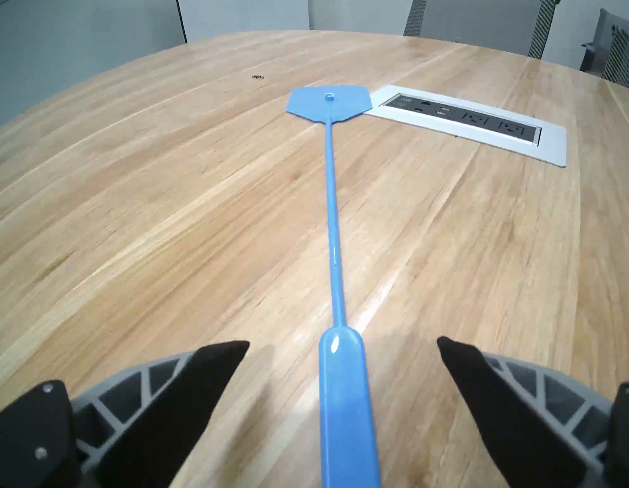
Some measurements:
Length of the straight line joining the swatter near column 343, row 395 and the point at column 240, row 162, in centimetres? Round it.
around 23 centimetres
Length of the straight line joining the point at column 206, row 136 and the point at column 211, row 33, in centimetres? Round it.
around 210 centimetres
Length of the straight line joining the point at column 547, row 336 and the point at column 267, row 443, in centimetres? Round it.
around 15 centimetres
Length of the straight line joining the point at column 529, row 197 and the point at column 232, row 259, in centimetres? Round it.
around 23 centimetres
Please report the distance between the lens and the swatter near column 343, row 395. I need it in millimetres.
around 124 millimetres
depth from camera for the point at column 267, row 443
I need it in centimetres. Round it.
around 12 centimetres
